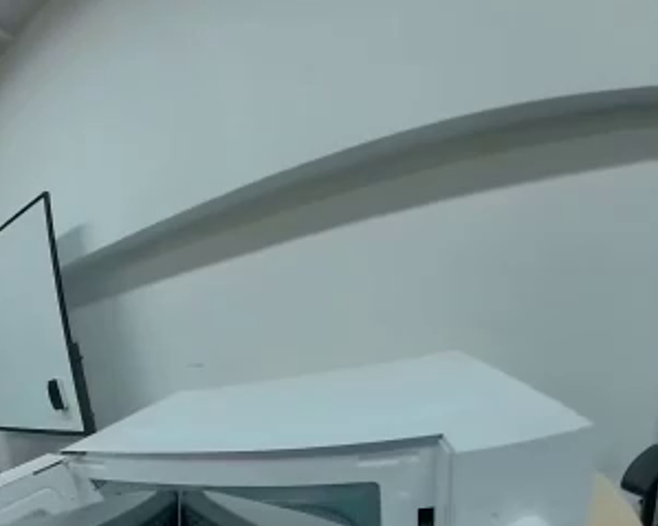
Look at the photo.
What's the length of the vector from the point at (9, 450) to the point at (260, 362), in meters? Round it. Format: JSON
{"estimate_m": 1.66}
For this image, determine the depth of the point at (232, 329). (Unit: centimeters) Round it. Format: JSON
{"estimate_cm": 102}
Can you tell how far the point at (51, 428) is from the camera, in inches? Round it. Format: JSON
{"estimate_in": 30}
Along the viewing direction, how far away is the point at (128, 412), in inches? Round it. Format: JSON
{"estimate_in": 41}
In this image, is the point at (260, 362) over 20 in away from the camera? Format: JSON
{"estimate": true}
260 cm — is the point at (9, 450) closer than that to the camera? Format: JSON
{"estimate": true}
